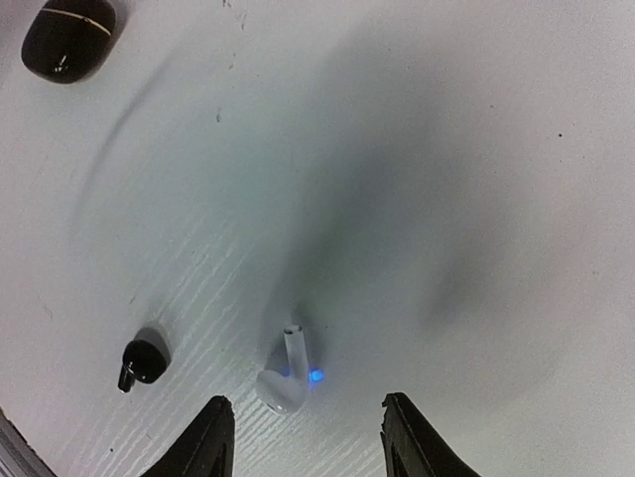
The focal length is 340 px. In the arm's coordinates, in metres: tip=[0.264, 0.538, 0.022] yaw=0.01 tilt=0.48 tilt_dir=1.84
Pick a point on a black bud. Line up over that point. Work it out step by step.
Black bud: at (142, 362)
Spot straight below the gripper: (316, 384)
Offset right in the picture ≈ -0.065 m
Offset up in the picture ≈ 0.007 m
Picture right, in the arm's axes = (cos(yaw), sin(yaw)) = (cos(0.01), sin(0.01)) = (1.000, 0.010)
Picture up, in the arm's axes = (-sin(yaw), cos(yaw)) = (-0.010, 1.000)
Move = offset right × picture right + offset up × picture up = -0.065 × (1.000, 0.010) + 0.007 × (-0.010, 1.000) = (-0.065, 0.006) m
Goal = tip + move = (0.264, 0.538) + (-0.065, 0.006) = (0.199, 0.544) m
Length of the move = √((-0.065)² + 0.006²) = 0.065 m
Lined up before moving (within 0.02 m)? 0.065 ≥ 0.02, so no
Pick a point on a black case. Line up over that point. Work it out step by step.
Black case: at (67, 35)
Spot straight below the gripper: (316, 384)
Offset right in the picture ≈ -0.101 m
Offset up in the picture ≈ 0.141 m
Picture right, in the arm's axes = (cos(yaw), sin(yaw)) = (cos(0.01), sin(0.01)) = (1.000, 0.010)
Picture up, in the arm's axes = (-sin(yaw), cos(yaw)) = (-0.010, 1.000)
Move = offset right × picture right + offset up × picture up = -0.101 × (1.000, 0.010) + 0.141 × (-0.010, 1.000) = (-0.102, 0.140) m
Goal = tip + move = (0.264, 0.538) + (-0.102, 0.140) = (0.162, 0.678) m
Length of the move = √((-0.102)² + 0.140²) = 0.173 m
Lined up before moving (within 0.02 m)? 0.173 ≥ 0.02, so no
